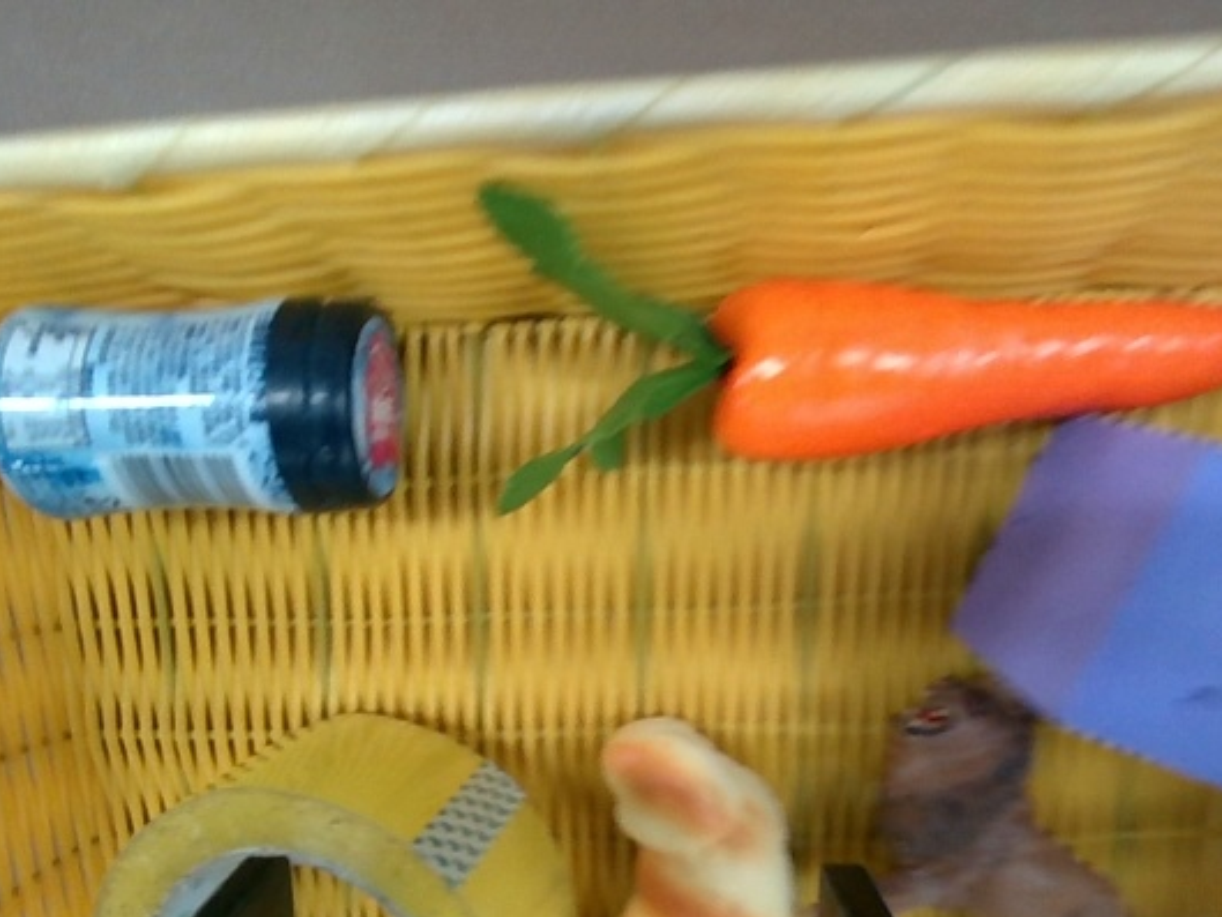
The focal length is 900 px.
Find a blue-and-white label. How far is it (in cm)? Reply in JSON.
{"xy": [190, 405], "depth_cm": 18.5}
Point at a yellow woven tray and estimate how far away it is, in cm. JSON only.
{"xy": [569, 694], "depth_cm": 24.7}
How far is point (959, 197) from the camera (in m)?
0.18
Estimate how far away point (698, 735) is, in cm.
24.0
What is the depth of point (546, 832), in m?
0.24
